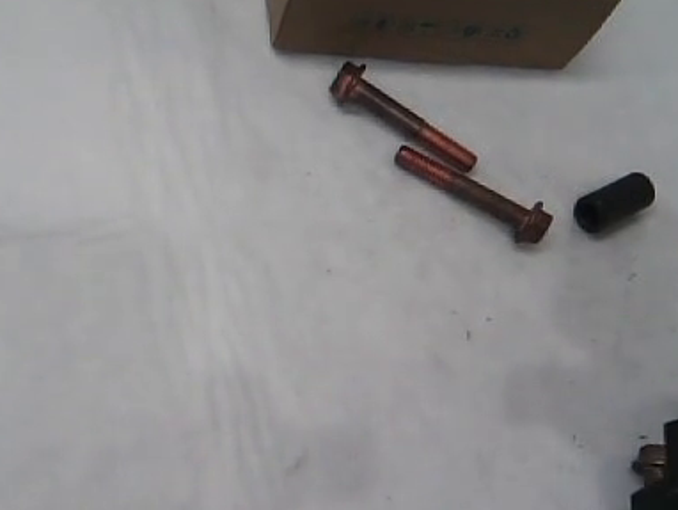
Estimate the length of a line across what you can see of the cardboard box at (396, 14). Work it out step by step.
Physical size ≈ 15.3 cm
Opposite edges: (268, 14), (609, 14)
Size in pixels = 609 - 268 = 341 px
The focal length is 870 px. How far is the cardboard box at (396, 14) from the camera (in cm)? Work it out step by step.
Depth = focal length × physical size / size in pixels = 870 × 15.3 / 341 = 39.0 cm
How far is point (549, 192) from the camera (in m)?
0.41
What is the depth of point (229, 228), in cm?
36.5
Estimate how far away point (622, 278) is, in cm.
40.5
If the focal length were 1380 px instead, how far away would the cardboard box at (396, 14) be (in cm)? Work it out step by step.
Depth = focal length × physical size / size in pixels = 1380 × 15.3 / 341 = 61.9 cm
